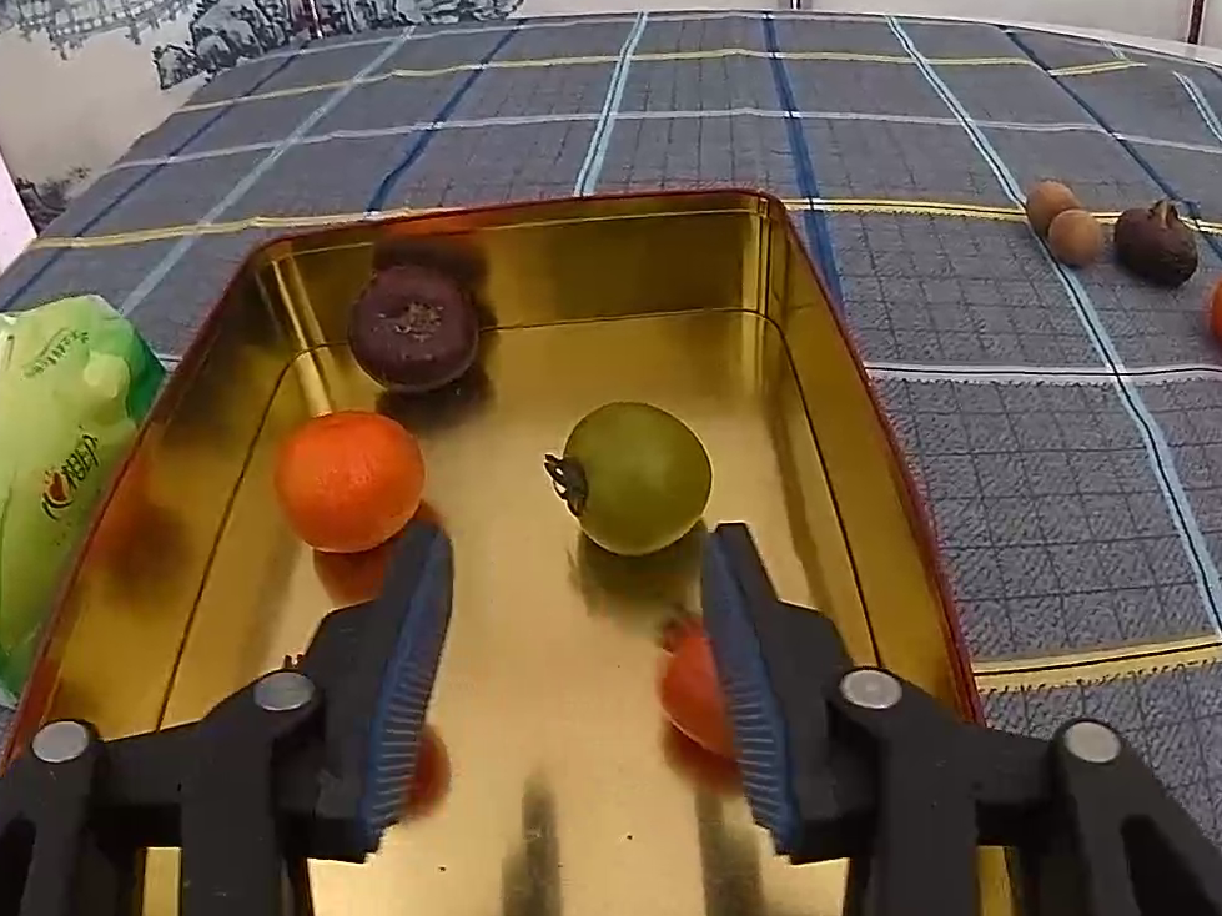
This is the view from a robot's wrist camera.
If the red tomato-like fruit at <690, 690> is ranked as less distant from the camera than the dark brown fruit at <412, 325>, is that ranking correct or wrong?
Correct.
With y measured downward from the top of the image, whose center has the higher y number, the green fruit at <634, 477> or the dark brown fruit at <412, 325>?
The green fruit.
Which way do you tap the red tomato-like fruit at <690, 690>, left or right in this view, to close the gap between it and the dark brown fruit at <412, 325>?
Left.
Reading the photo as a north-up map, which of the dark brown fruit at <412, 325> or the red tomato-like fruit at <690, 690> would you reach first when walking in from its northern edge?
The dark brown fruit.
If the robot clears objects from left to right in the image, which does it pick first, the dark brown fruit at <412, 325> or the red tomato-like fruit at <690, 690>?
The dark brown fruit.
